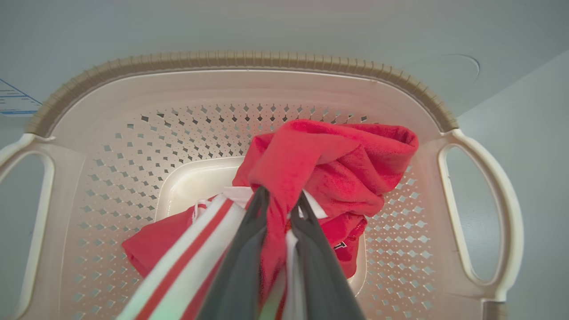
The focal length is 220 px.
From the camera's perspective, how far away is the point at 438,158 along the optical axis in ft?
0.46

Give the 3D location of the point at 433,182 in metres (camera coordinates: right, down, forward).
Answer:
(0.101, 0.009, 0.146)

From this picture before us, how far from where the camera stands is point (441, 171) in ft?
0.46

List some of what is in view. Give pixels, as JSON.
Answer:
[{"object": "blue label", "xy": [14, 100]}]

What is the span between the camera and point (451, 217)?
0.424 feet

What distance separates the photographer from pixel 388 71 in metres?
0.14

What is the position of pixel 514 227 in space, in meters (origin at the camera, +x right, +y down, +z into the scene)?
(0.109, 0.028, 0.098)

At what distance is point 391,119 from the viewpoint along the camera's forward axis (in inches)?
6.45

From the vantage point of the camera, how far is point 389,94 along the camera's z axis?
0.15m

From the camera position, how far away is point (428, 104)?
0.461 ft

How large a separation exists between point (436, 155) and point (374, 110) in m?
0.06

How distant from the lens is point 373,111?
168 mm
